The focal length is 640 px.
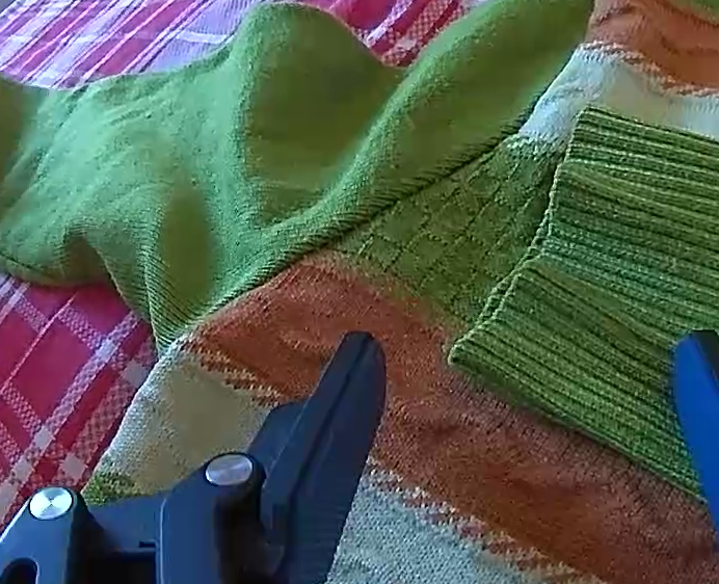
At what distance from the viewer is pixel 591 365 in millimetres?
116

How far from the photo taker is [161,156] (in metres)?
0.22

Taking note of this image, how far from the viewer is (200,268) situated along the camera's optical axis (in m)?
0.18

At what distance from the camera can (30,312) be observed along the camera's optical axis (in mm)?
221

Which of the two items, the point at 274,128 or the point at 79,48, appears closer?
the point at 274,128

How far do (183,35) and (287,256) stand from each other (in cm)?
21.4

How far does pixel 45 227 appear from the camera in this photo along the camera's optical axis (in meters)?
0.24

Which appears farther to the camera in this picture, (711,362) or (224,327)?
(224,327)

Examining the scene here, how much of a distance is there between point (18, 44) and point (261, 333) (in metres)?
0.50

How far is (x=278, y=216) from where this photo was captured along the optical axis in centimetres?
17.2

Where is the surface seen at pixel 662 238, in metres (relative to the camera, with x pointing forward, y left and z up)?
(0.120, -0.062, 0.010)

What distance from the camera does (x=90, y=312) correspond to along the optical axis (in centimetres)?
20.5

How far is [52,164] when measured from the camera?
0.903 ft

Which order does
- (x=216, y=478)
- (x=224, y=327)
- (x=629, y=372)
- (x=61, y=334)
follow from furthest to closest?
(x=61, y=334)
(x=224, y=327)
(x=629, y=372)
(x=216, y=478)

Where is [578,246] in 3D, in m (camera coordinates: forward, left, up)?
(0.129, -0.046, 0.009)

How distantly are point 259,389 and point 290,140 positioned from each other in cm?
8.8

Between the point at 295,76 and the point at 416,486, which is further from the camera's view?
the point at 295,76

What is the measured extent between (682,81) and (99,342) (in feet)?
0.63

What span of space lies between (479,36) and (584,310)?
3.97 inches

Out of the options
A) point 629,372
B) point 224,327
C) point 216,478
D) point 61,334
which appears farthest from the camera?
point 61,334

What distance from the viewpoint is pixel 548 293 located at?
12.3 cm

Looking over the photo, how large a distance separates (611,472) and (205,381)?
0.08 m

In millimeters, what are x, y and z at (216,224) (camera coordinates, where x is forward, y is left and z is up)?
(187, 43, 18)
